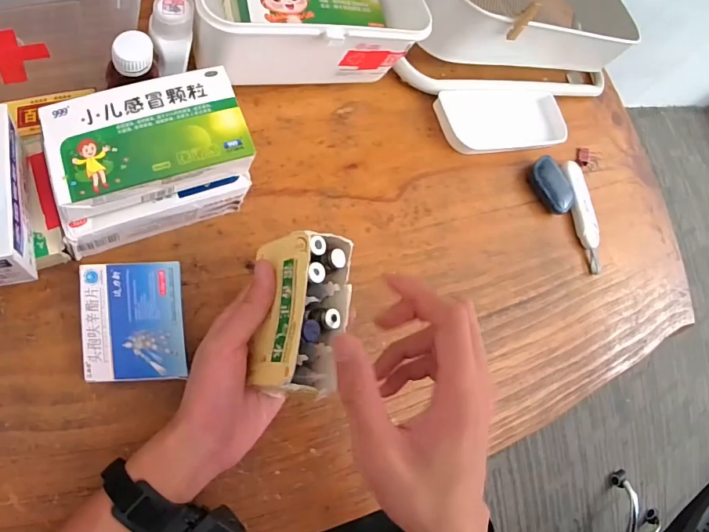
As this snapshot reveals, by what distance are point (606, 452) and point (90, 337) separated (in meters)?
1.81

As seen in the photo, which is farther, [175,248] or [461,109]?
[461,109]

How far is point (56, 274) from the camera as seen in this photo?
0.32 metres

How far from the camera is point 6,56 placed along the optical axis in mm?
263

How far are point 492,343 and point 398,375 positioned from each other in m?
0.20

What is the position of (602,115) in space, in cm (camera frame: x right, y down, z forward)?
(41.1, -22.5, 67.5)

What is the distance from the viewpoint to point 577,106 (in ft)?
2.12

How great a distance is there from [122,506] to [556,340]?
18.10 inches

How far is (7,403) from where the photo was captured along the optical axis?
28.6 centimetres

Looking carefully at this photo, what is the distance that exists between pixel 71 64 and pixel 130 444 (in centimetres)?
33.8

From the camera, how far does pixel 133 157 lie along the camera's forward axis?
0.926 ft

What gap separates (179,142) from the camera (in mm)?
297

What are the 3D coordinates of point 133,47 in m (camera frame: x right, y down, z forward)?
(-0.152, -0.154, 0.287)

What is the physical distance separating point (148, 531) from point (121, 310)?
0.16 meters

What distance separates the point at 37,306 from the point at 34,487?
5.74 inches

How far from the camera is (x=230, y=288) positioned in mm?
381

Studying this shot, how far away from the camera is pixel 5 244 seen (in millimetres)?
220

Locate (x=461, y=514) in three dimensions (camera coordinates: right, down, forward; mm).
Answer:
(70, 148, 257)

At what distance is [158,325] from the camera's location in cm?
33.0
